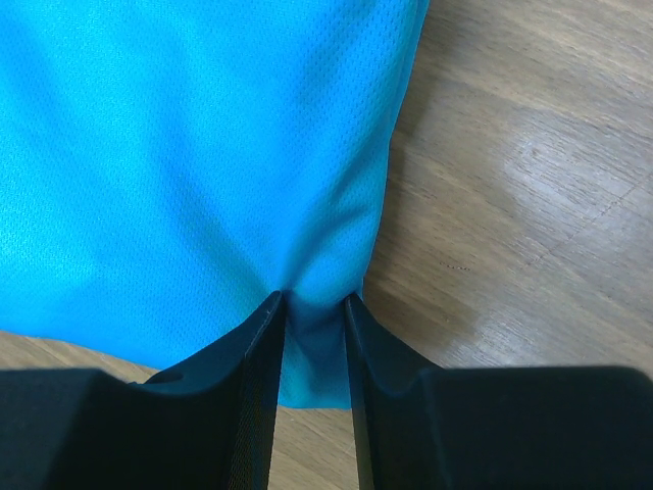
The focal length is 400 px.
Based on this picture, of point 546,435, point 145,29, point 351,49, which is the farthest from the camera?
point 145,29

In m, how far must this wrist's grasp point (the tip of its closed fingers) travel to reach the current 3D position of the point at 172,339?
0.056

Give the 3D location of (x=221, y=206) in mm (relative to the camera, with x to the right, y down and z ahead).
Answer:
(-37, -14, 139)

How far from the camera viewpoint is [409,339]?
0.492ft

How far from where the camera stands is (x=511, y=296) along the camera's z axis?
0.134 metres

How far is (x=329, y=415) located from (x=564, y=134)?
0.137 m

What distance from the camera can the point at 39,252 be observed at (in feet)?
0.499

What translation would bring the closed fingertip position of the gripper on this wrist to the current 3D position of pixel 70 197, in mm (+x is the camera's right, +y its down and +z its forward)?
(-93, -39, 3)

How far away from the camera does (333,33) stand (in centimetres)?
10.8

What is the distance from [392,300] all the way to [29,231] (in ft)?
0.464

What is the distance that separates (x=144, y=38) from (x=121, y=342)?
113mm

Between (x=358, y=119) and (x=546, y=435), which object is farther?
(x=358, y=119)

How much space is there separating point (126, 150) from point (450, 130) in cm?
11.3

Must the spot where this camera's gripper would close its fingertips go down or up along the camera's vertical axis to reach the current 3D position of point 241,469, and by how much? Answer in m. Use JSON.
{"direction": "down", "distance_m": 0.023}

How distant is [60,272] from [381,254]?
12.2 centimetres

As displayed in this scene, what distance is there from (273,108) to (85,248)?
9.3cm

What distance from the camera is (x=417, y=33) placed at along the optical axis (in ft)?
0.376

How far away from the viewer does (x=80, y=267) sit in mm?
152

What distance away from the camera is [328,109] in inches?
4.52

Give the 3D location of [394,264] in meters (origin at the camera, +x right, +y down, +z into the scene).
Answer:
(0.023, 0.006, 0.144)

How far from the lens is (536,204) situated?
124 mm

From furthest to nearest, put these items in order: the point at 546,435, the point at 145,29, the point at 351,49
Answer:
the point at 145,29
the point at 351,49
the point at 546,435

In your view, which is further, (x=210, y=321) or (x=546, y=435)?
(x=210, y=321)

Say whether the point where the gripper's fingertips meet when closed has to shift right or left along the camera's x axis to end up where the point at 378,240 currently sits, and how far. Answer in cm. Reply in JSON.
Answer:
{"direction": "right", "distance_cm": 2.3}

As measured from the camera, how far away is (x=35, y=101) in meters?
0.149

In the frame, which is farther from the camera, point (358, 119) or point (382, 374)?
point (358, 119)

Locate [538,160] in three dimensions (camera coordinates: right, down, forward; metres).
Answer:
(0.064, -0.026, 0.121)
